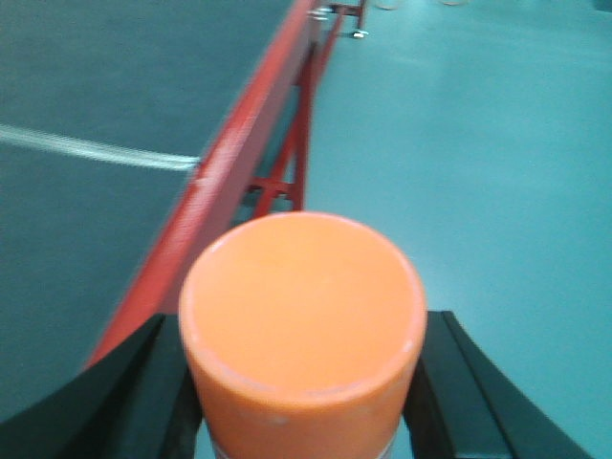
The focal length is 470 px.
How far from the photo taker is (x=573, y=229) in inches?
68.09

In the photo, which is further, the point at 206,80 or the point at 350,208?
the point at 350,208

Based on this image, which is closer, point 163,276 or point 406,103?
point 163,276

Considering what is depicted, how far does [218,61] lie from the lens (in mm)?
781

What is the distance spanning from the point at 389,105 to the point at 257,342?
7.000 feet

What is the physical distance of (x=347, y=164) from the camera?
1.857 meters

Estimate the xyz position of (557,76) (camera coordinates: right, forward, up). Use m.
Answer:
(1.267, 2.292, 0.634)

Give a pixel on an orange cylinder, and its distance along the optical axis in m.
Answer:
(301,297), 0.100 m

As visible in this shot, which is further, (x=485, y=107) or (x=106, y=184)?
(x=485, y=107)

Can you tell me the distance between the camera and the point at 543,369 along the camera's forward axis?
1.480 m

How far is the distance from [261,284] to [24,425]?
48 millimetres

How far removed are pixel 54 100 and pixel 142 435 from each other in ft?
2.337

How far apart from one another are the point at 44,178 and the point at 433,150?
161.5cm

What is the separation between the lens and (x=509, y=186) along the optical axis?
1.769 m

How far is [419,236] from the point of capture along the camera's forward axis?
162.0 centimetres

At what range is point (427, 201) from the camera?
1.724 metres

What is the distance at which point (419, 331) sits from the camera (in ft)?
0.299

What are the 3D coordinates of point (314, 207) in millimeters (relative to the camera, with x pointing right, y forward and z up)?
(71, 1738, 5)
